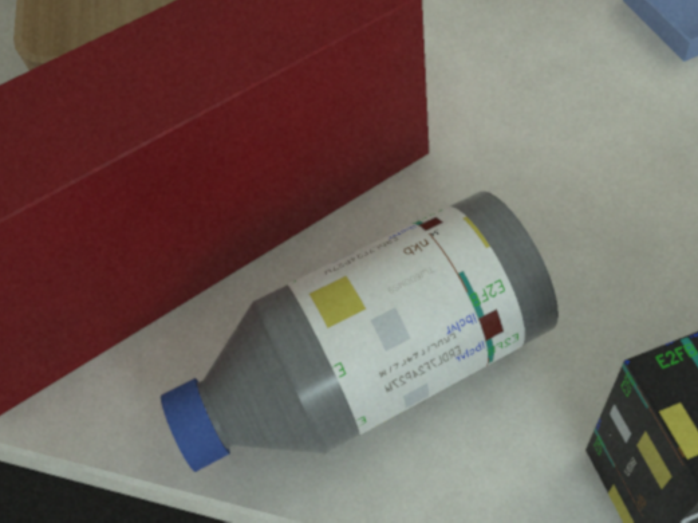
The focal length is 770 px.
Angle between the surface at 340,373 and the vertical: 51°
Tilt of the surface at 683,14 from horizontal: 0°
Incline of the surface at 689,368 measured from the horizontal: 0°
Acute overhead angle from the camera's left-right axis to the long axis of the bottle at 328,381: 26°
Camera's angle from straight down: 32°
